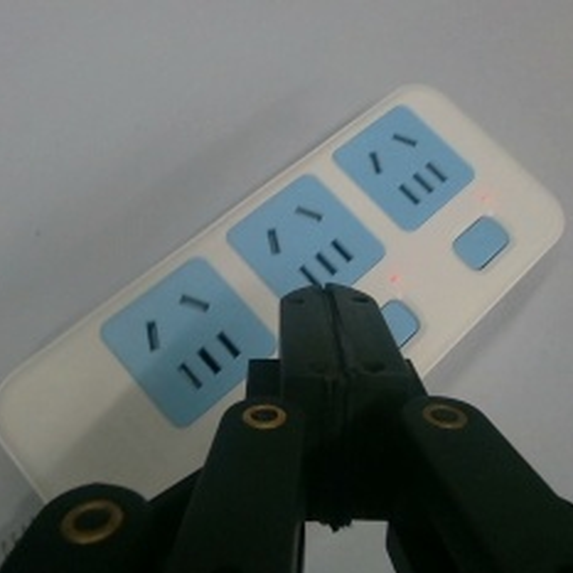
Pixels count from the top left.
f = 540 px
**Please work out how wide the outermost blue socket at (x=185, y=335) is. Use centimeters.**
3.3 cm

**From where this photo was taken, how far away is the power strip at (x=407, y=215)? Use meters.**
0.159 m

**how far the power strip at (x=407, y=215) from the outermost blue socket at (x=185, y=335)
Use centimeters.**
7.4 cm

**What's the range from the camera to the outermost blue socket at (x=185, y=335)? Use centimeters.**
13.9 cm

